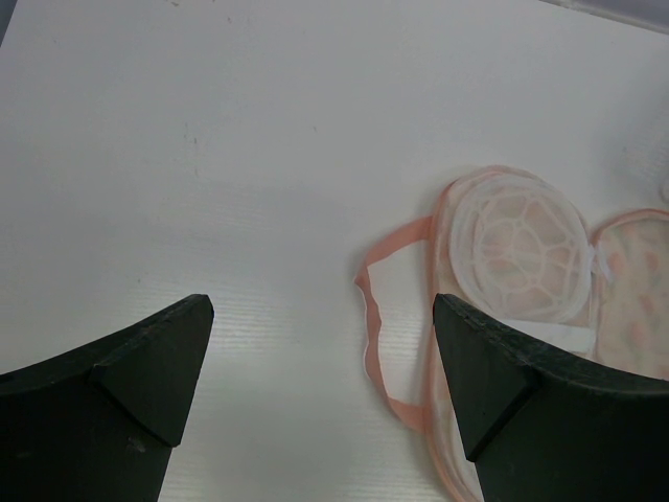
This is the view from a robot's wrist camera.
The camera sees the spot at pixel x=236, y=36 at a depth of 40.7 cm.
As for the spot at pixel x=467, y=452 and the spot at pixel x=568, y=175, the farther away is the spot at pixel x=568, y=175.
The spot at pixel x=305, y=130 sits 39.4 cm from the camera.
